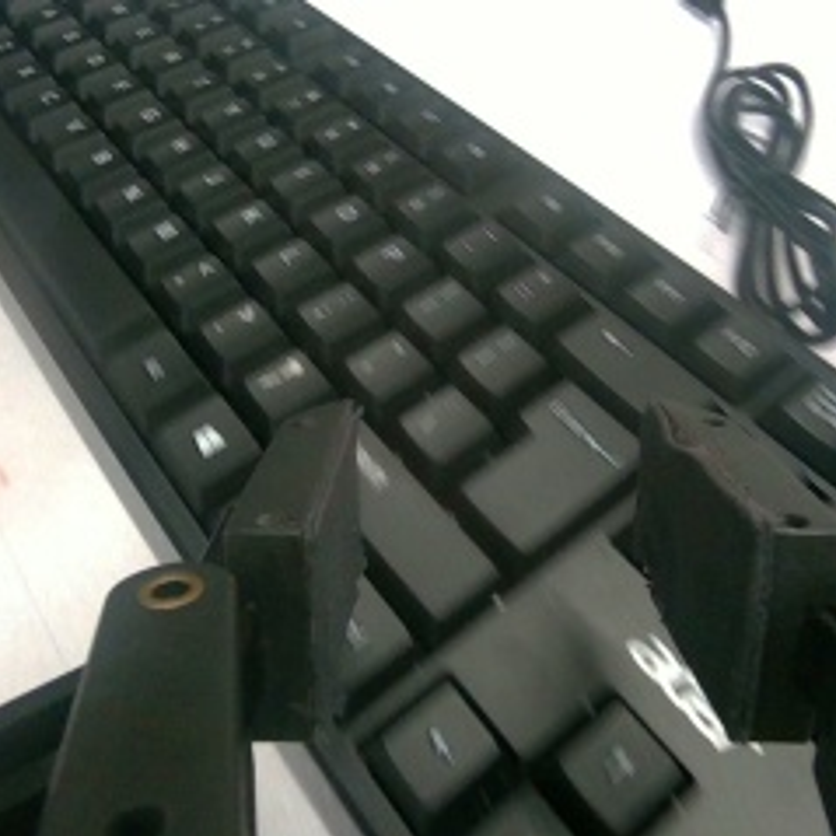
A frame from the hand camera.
If you read the photo like a line of English text, does the keyboard located at x=281, y=243 come after or before the middle?
Answer: before
Suppose the lens faces south horizontally: is the Acer logo more to the east or west of the image centre?
Answer: west
